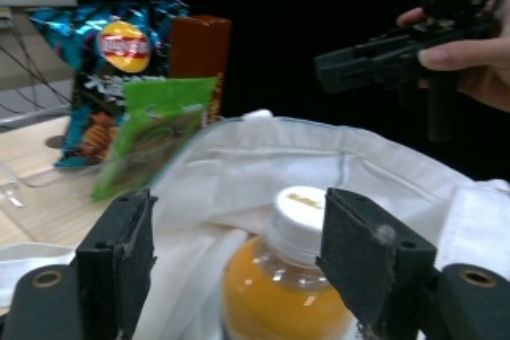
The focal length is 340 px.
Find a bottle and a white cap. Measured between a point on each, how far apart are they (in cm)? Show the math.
Bottle: at (285, 315), depth ≈ 13.4 cm
White cap: at (293, 235), depth ≈ 12.6 cm
Offset in the image plane ≈ 3.3 cm
Depth offset = 13.4 − 12.6 = 0.8 cm
Distance = √(offset in the image plane² + depth offset²) = √(3.3² + 0.8²) = 3.4 cm
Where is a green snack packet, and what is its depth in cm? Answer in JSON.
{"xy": [167, 103], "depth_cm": 32.2}
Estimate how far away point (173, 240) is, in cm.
31.1
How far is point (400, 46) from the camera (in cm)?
31.8
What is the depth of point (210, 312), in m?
0.276
